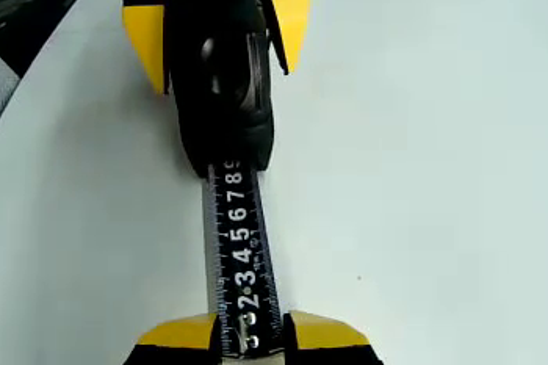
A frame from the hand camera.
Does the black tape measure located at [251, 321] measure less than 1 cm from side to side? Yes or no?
No.
